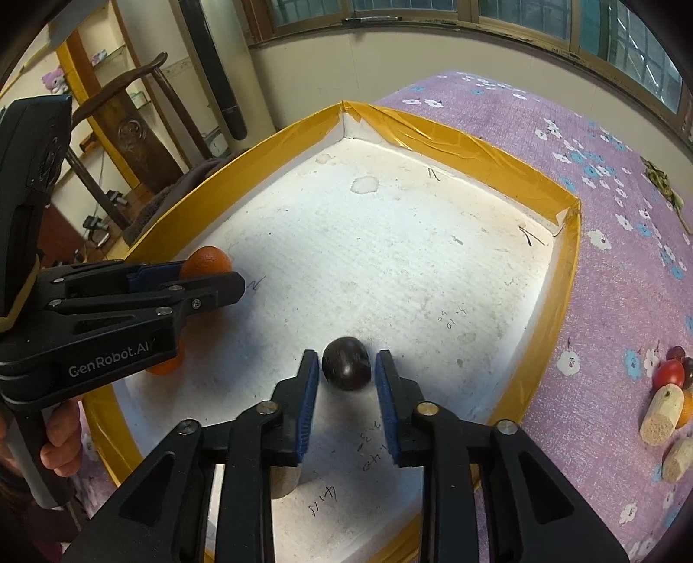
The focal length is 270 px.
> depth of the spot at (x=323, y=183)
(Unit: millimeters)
205 millimeters
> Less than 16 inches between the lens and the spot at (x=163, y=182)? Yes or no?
no
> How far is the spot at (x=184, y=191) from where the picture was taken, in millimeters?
572 millimeters
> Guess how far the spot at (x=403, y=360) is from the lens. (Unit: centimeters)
13.1 centimeters
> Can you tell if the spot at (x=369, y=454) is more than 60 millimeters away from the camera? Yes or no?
yes
